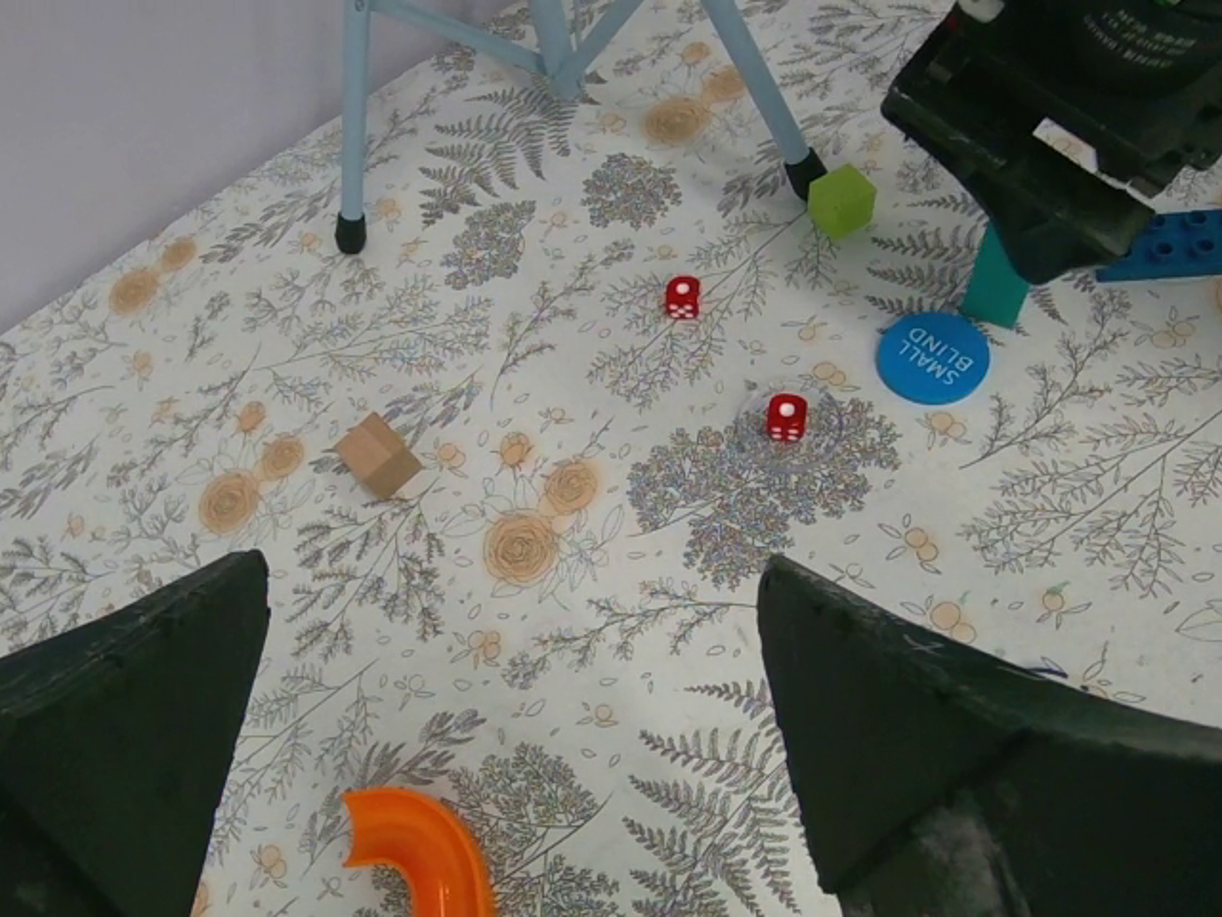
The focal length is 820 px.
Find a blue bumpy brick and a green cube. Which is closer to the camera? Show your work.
Blue bumpy brick: pixel (1201, 243), depth ~ 38.1 cm
Green cube: pixel (842, 191), depth ~ 42.8 cm
Depths: 38.1 < 42.8
Closer to the camera: blue bumpy brick
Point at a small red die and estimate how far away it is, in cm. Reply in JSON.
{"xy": [684, 285], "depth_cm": 44.0}
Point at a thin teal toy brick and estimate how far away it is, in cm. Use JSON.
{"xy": [993, 297], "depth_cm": 39.5}
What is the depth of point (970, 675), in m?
0.089
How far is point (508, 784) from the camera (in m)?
0.375
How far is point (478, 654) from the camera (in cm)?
40.5
